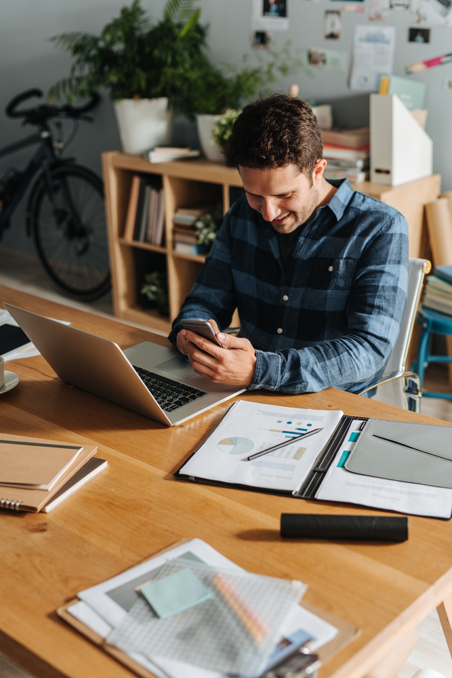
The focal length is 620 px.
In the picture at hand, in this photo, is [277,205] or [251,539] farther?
[277,205]

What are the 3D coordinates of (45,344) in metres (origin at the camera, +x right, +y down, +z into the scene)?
(-0.33, 0.01, 1.14)

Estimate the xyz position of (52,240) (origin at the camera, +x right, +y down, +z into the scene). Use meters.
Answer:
(-1.19, -0.68, 4.27)

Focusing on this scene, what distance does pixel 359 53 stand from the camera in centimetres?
262

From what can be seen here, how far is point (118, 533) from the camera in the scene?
0.79 metres

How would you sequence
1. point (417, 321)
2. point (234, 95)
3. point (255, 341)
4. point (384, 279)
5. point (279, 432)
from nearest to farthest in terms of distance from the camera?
point (279, 432), point (384, 279), point (255, 341), point (417, 321), point (234, 95)

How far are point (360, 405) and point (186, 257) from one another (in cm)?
202

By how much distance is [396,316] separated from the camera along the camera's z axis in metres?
1.29

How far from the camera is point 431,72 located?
2455mm

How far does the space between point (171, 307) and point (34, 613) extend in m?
2.52

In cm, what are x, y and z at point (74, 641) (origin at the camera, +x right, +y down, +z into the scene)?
(-15, 31, 63)

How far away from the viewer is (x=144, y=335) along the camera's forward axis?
1.44m

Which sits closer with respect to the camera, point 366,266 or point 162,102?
point 366,266

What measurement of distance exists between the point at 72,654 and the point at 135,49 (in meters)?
2.77

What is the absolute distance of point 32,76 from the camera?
3947 millimetres

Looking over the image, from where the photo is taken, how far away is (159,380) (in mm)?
1220

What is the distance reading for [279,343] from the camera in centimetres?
151

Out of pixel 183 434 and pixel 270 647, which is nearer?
pixel 270 647

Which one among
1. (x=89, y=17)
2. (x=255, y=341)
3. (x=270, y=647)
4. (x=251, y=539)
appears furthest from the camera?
(x=89, y=17)

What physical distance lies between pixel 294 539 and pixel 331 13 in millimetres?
2509

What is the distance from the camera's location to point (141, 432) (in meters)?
1.04

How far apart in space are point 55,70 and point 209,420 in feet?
11.2

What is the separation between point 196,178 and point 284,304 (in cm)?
150
